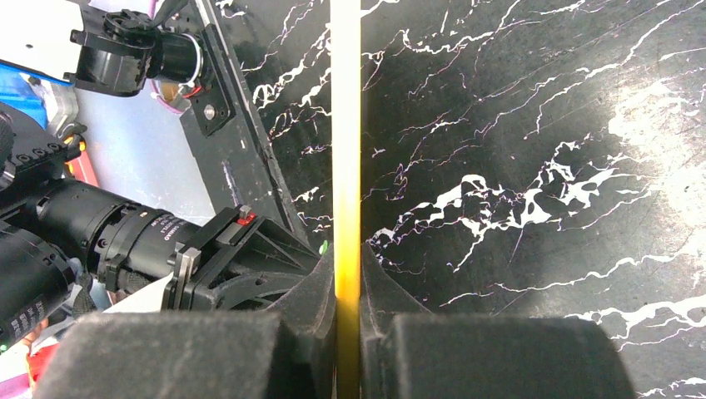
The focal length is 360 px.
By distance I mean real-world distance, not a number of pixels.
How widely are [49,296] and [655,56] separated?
0.390 meters

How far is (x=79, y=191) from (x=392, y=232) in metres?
0.256

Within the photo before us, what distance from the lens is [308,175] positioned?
41.3 cm

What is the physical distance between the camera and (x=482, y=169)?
11.96 inches

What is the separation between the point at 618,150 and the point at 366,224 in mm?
222

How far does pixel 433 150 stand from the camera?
12.81 inches

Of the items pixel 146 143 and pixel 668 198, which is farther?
pixel 146 143

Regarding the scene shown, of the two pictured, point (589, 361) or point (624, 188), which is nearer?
point (589, 361)

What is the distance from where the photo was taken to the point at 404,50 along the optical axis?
0.326 m

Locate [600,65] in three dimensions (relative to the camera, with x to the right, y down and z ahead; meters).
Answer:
(0.172, -0.096, 0.248)

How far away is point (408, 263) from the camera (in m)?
0.358

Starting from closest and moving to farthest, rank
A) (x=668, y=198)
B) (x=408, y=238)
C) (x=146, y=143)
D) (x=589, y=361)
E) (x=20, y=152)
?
(x=589, y=361) < (x=20, y=152) < (x=668, y=198) < (x=408, y=238) < (x=146, y=143)

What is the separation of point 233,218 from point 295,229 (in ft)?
0.612

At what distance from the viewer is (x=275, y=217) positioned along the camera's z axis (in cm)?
45.4

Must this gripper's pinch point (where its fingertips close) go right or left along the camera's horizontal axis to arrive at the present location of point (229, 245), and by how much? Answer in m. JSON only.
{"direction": "left", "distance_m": 0.072}

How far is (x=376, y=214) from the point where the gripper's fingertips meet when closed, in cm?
22.2

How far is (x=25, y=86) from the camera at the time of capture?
686mm

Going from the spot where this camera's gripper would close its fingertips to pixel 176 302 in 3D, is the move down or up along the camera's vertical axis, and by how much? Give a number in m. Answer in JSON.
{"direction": "down", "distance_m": 0.038}

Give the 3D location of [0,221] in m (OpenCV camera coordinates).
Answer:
(-0.204, 0.011, 0.206)

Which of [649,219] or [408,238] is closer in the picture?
[649,219]

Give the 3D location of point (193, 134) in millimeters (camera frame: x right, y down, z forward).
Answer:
(-232, -100, 522)

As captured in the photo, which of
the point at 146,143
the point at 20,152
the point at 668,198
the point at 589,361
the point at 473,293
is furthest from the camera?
the point at 146,143

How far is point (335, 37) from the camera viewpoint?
0.077 m

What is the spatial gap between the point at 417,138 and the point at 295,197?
0.169 metres

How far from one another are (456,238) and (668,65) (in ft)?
0.620

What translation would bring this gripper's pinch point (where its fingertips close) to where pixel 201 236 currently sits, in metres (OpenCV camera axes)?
(-0.085, 0.003, 0.070)

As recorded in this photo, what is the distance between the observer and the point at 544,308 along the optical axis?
0.293 meters
